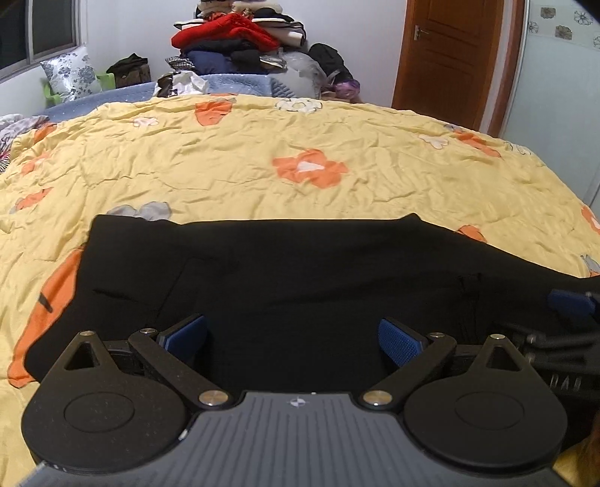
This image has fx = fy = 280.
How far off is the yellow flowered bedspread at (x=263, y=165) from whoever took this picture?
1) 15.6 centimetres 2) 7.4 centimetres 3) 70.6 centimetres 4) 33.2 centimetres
4
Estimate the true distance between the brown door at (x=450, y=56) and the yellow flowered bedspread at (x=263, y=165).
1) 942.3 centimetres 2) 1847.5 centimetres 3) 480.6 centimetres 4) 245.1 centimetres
4
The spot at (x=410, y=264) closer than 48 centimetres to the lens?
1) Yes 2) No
1
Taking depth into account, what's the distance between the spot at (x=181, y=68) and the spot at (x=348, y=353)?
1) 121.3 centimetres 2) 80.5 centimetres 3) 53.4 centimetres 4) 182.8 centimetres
4
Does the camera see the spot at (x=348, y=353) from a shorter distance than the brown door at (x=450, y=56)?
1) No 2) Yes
2
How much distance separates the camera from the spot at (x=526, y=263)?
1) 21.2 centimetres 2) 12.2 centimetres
1
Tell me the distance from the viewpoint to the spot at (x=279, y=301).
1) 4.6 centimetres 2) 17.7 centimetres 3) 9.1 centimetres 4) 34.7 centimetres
2
